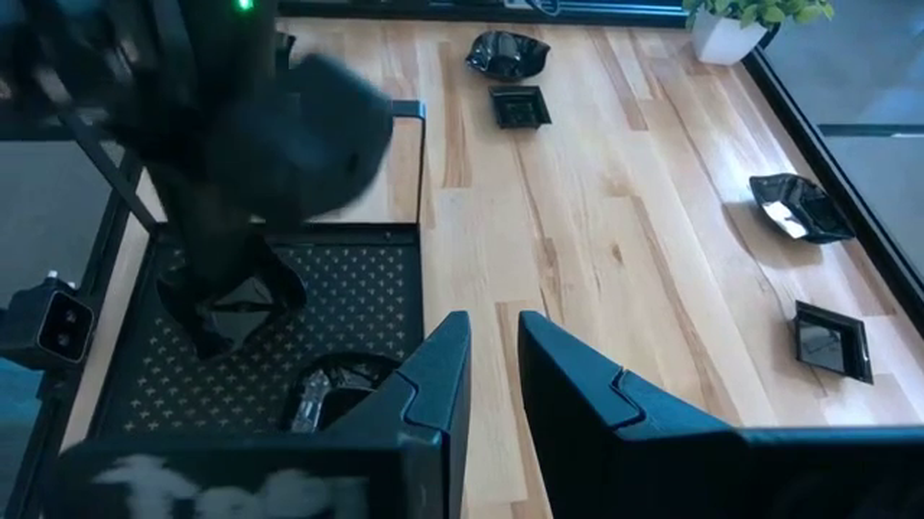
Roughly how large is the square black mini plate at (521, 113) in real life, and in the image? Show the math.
Physical span ≈ 5.9 cm
Edge pixels: (494, 107), (546, 107)
Span in pixels = 546 − 494 = 52 px
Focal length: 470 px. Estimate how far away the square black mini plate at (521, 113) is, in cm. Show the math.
Depth = focal length × physical span / span in pixels = 470 × 5.9 / 52 = 53.3 cm
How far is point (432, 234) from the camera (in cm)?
44.2
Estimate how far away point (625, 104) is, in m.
0.571
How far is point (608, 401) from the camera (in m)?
0.067
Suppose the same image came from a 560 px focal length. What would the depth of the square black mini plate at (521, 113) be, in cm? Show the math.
Depth = focal length × physical span / span in pixels = 560 × 5.9 / 52 = 63.5 cm
